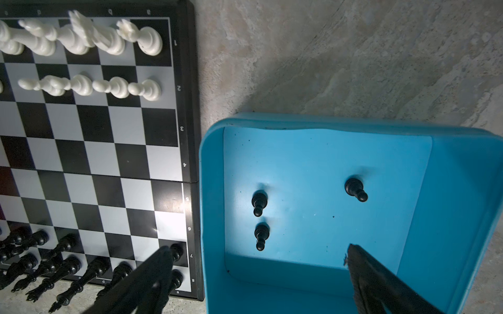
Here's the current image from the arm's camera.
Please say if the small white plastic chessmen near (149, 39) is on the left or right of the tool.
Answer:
Left
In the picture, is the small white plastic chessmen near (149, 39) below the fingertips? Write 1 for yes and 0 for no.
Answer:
0
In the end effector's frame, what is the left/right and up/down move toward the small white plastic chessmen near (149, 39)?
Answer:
Left 7.9 centimeters, then up 10.0 centimeters
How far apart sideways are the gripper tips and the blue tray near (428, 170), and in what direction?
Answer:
Right 15.0 centimeters
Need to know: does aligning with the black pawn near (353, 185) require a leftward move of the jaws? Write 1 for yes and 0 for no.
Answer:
0
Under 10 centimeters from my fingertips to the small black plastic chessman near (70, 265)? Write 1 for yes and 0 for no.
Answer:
0
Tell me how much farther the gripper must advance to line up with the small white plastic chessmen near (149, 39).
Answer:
9.2 centimeters
